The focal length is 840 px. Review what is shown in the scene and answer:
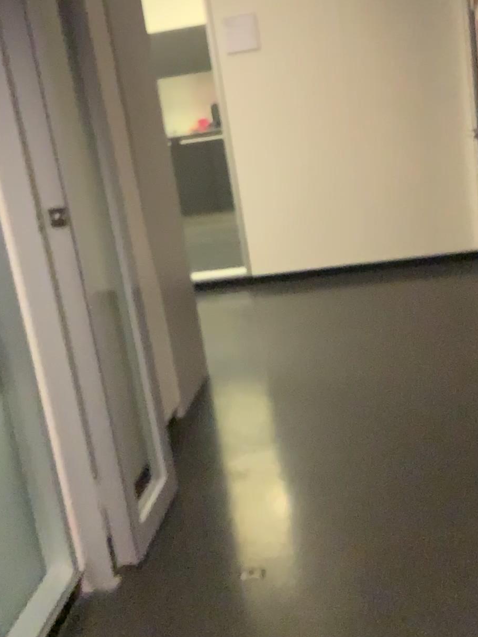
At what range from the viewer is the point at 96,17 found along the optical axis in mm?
2831

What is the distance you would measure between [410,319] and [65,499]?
8.01 feet

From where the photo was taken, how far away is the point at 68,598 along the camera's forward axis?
2.43 m

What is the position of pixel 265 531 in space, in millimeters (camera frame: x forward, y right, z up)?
(2604, 80, -646)

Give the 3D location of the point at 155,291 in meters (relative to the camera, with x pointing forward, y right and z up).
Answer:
(3.41, -0.34, 0.11)

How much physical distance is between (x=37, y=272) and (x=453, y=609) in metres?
1.36

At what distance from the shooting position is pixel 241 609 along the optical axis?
2250 mm

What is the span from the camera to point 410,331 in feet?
13.7

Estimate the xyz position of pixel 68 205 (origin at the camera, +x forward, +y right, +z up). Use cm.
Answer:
(242, -49, 32)

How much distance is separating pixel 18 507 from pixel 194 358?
153 centimetres

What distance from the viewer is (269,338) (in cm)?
444

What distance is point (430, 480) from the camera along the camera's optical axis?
273 cm

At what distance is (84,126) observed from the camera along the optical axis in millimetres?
2559

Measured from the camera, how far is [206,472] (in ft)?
9.98

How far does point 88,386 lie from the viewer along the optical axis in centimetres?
237
